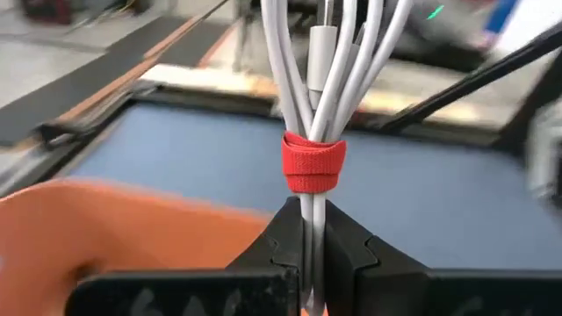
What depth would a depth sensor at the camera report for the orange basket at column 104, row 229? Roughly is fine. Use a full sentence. In camera coordinates, the orange basket at column 104, row 229 has a depth of 26 cm.
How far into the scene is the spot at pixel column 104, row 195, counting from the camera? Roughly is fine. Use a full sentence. From the lens, the spot at pixel column 104, row 195 is about 24 cm away.
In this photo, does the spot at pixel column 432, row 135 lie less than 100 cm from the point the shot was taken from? Yes
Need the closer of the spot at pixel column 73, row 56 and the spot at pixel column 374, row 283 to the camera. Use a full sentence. Weighing the spot at pixel column 73, row 56 against the spot at pixel column 374, row 283 for camera distance, the nearer is the spot at pixel column 374, row 283.
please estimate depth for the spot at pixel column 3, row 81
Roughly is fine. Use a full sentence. Judging by eye, the spot at pixel column 3, row 81 is 207 cm from the camera.
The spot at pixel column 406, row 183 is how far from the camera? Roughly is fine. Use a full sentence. The estimated depth of the spot at pixel column 406, row 183 from the camera is 45 cm.
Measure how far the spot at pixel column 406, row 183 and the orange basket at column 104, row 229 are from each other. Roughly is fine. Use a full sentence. From the spot at pixel column 406, row 183 to the orange basket at column 104, row 229 it is 41 cm.
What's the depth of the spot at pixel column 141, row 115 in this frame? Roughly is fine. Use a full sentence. The spot at pixel column 141, row 115 is at a depth of 52 cm.
